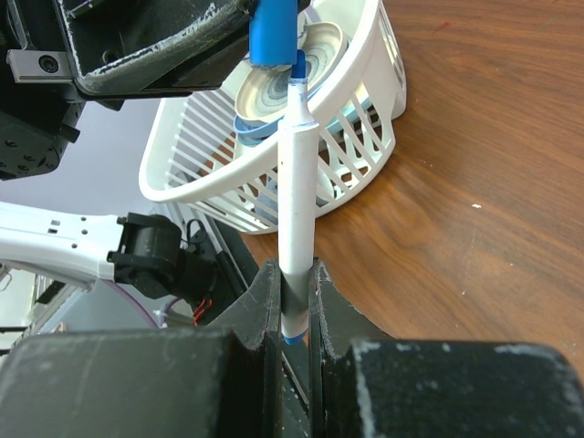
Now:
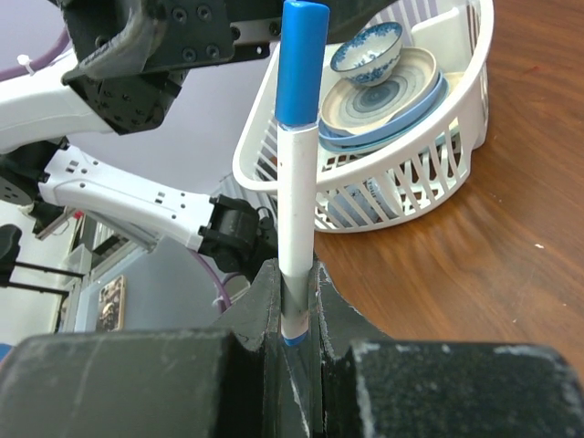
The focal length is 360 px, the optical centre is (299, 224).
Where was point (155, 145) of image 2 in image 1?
[69, 174]
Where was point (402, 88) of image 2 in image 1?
[314, 67]
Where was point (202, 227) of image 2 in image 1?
[111, 253]
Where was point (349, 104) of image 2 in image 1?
[265, 93]
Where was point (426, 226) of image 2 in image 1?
[361, 207]
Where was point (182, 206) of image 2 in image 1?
[84, 232]
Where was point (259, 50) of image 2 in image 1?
moved
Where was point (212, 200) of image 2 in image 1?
[120, 220]
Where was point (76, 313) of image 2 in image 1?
hidden
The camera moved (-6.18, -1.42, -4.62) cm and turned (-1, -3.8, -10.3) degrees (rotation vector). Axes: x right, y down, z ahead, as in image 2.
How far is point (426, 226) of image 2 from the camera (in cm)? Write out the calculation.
Same point in image 1: (361, 207)
Lens distortion: small
Corrected for the turn = (361, 207) rotated by (1, 3.8, 10.3) degrees = (388, 214)
Shift in x = 388 - 426 = -38 px
Pixels from centre = 388 - 299 = 89 px
Depth = (focal length * move right - pixels from centre * move ahead) / shift = (360 * (-6.18) - 89 * (-4.62)) / (-38) = (-2224.8 - (-411.18)) / (-38) = -1813.62 / (-38) = 47.7 cm
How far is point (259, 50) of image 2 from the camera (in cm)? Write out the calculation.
Same point in image 1: it moved, so can't triangulate
Depth ≈ 17.4 cm
